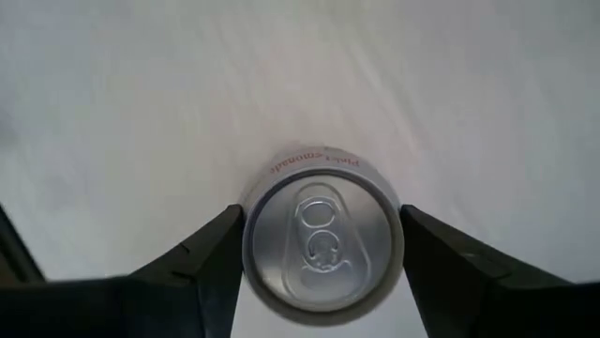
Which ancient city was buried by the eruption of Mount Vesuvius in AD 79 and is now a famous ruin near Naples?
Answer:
Pompeii
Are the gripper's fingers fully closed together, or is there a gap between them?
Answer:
The gripper is partly open, with a gap between its two fingers.
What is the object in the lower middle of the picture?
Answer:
It's a drink can with a pull tab, seen from above.
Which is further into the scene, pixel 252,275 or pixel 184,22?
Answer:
Pixel 184,22 is further away.
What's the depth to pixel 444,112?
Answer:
0.221 m from the camera.
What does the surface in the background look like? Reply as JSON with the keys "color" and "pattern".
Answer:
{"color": "whitish grey", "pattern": "mostly plain"}
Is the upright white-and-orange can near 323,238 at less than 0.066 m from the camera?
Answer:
No.
